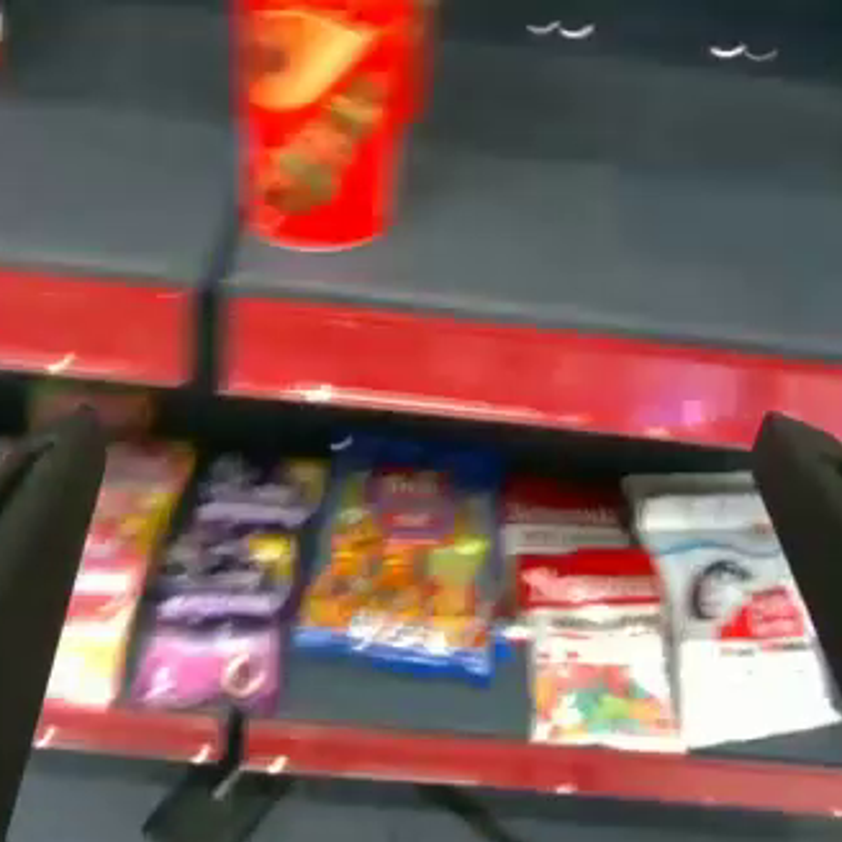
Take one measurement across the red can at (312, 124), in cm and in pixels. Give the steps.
Real span ~ 6.7 cm
Opposite edges: (242, 124), (406, 124)
Apparent span = 406 - 242 = 164 px
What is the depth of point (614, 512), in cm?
79.2
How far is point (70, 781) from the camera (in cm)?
96.9
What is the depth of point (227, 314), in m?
0.349
